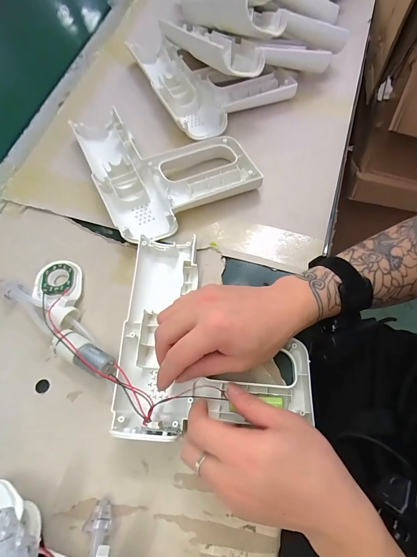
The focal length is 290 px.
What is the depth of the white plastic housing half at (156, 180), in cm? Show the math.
Opposite edges: (108, 215), (243, 149)
True span ≈ 19.5 cm
Span in pixels = √((243 - 108)² + (215 - 149)²) = 150 px
Distance = focal length × true span / span in pixels = 290 × 19.5 / 150 = 37.7 cm
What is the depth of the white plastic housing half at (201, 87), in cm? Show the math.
Opposite edges: (127, 45), (296, 91)
True span ≈ 26.3 cm
Span in pixels = √((296 - 127)² + (91 - 45)²) = 175 px
Distance = focal length × true span / span in pixels = 290 × 26.3 / 175 = 43.6 cm
